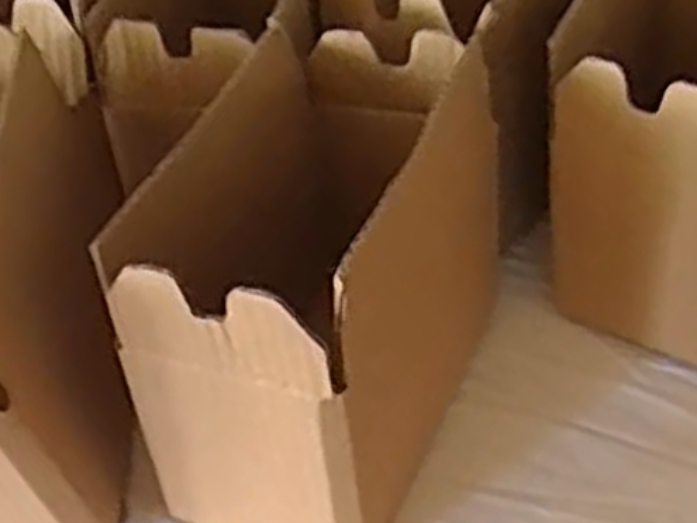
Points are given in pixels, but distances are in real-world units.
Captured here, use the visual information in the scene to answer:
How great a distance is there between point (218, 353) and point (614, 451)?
0.22m

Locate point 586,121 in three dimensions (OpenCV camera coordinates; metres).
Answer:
(0.111, -0.065, 0.518)

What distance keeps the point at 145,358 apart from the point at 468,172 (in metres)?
0.18

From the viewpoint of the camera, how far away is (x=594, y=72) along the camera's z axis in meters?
0.50

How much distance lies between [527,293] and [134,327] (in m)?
0.29

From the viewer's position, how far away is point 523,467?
544mm

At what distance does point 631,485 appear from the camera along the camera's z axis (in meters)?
0.53

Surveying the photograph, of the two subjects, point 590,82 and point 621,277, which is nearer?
point 590,82

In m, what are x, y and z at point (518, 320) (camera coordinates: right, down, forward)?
(0.097, 0.034, 0.634)

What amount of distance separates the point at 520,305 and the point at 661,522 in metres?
0.17

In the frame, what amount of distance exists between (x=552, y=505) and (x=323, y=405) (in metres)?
0.16

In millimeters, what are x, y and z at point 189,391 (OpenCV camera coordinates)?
(-65, 53, 459)

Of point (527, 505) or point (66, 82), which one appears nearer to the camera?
point (527, 505)

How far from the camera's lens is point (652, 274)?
0.57 metres

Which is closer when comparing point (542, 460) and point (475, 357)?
point (542, 460)

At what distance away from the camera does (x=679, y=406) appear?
572mm

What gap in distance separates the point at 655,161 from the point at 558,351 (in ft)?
0.47

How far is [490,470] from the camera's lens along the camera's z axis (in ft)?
1.78

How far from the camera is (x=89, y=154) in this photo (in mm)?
599

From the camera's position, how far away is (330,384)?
42.1cm

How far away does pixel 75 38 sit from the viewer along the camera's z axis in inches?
23.24
